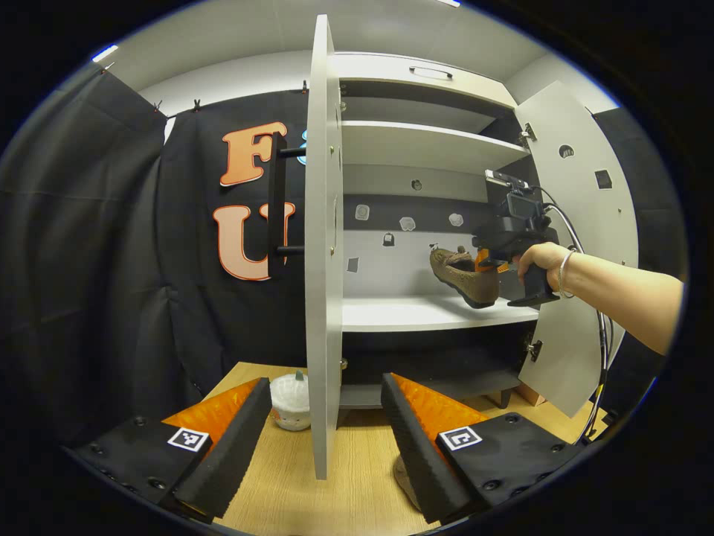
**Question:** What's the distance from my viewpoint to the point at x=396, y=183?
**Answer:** 72.1cm.

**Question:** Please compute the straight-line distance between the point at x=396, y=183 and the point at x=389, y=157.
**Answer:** 10.4cm.

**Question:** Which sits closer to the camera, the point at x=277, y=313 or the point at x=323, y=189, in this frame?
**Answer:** The point at x=323, y=189.

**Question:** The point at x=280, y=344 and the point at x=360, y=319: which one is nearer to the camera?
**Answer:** The point at x=360, y=319.

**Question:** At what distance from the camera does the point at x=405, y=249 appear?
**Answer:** 74.3cm.

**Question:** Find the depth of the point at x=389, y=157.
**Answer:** 65.0cm.

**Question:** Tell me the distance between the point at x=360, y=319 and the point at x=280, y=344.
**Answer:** 58.6cm.

